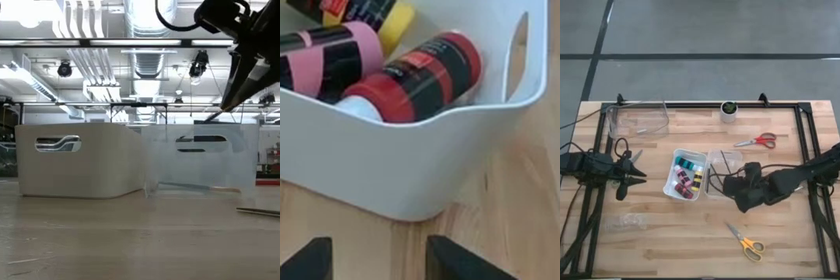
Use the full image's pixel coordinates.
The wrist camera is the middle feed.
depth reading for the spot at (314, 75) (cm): 23
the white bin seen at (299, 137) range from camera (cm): 19
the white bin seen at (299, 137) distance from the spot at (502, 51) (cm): 12
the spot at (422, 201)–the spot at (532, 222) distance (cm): 7
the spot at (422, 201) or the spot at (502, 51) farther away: spot at (502, 51)
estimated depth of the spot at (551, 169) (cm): 28
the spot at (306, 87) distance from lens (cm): 23
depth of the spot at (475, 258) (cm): 10
